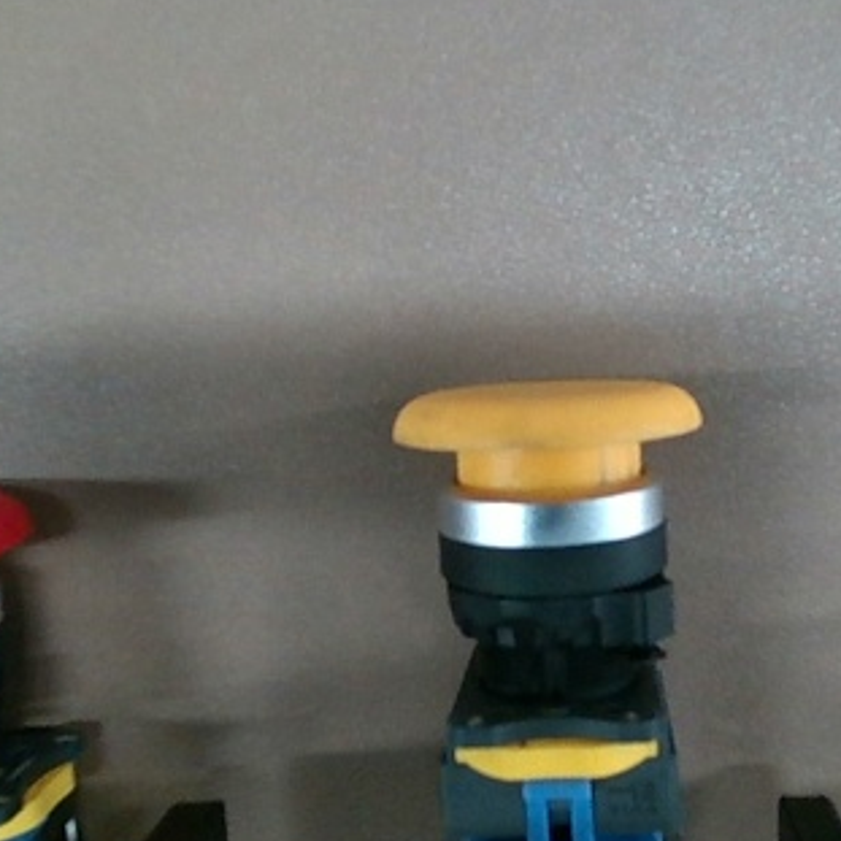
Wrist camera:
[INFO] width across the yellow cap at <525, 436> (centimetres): 1.5
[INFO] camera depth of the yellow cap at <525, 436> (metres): 0.131
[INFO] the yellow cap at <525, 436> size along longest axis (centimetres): 3.5
